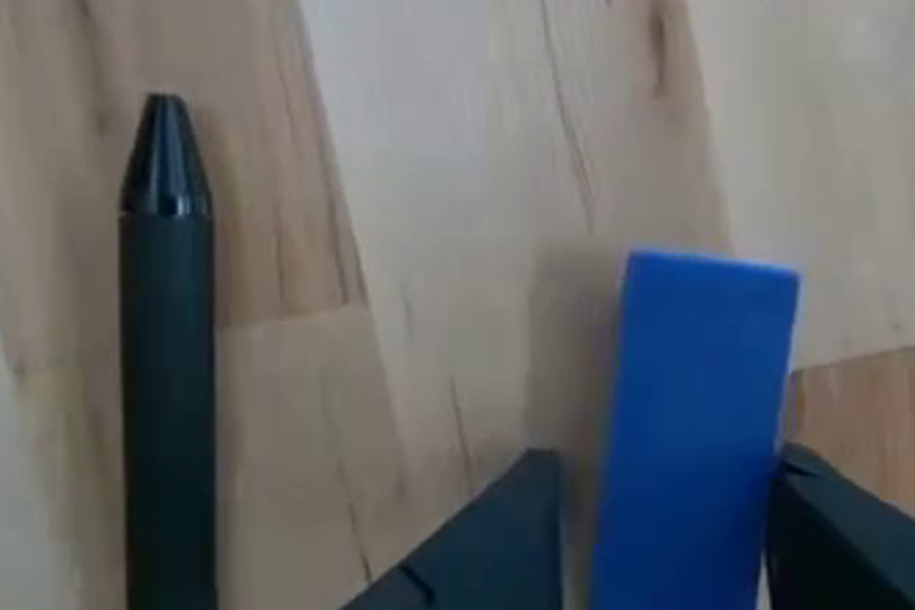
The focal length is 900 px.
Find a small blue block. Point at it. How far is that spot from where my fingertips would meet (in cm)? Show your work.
Where the fingertips would meet: pixel (676, 490), depth ≈ 10.9 cm
Small blue block: pixel (688, 452), depth ≈ 9.5 cm
Forward = object depth − fingertip depth = 9.5 − 10.9 = -1.4 cm
Right of the fingertips ≈ 0.0 cm
Down from the fingertips ≈ -0.6 cm
Distance = √(forward² + right² + down²) = √((-1.4)² + 0.0² + (-0.6)²) = 1.5 cm
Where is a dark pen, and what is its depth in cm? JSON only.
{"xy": [166, 391], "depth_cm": 10.0}
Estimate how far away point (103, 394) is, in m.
0.106
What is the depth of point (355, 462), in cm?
10.9
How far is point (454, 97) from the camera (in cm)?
10.3
